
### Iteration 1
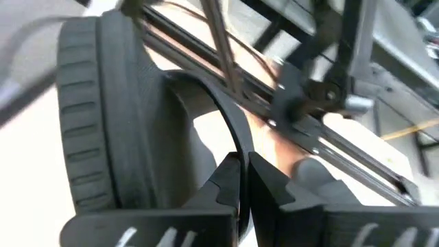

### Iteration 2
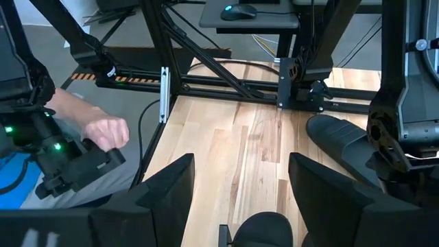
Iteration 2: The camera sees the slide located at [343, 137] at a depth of 491 mm.
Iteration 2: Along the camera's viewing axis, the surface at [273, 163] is 533 mm out.
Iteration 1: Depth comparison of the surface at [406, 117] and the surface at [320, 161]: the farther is the surface at [406, 117].
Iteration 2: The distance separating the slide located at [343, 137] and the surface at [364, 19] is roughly 2389 mm.
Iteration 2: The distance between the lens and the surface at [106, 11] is 2785 mm.
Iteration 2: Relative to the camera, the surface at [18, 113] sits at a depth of 313 mm.
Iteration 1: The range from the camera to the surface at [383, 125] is 2464 mm.
